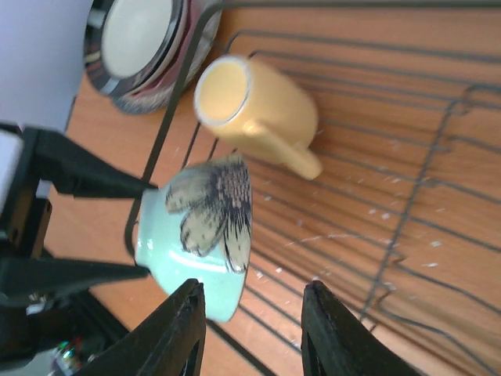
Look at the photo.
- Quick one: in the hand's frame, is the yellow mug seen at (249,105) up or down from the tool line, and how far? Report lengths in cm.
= up: 2.2
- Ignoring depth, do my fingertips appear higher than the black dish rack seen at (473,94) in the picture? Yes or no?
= No.
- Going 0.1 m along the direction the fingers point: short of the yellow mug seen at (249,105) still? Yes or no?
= Yes.
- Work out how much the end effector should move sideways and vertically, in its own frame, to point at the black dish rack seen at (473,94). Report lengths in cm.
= right: 18.3; up: 2.4
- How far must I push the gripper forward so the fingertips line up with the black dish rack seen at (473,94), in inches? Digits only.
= 7.6
